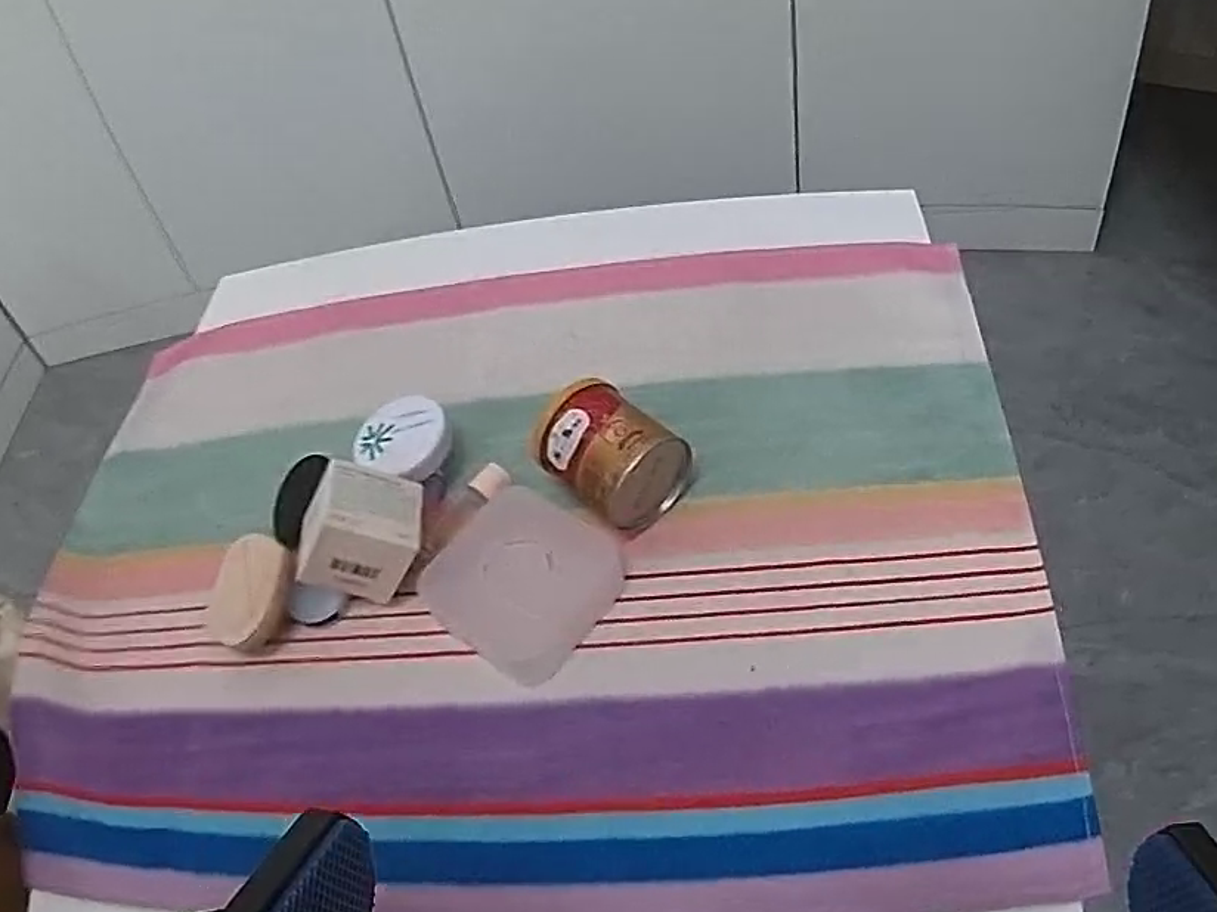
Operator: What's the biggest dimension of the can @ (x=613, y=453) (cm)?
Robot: Approx. 8.0cm
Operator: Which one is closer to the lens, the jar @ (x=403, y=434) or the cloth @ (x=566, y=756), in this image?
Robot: The cloth
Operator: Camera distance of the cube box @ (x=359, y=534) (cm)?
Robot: Approx. 41.1cm
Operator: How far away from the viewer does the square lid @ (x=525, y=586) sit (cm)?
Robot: Approx. 45.0cm
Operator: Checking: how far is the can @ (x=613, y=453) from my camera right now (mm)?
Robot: Approx. 435mm
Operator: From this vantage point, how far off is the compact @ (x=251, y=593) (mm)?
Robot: Approx. 437mm
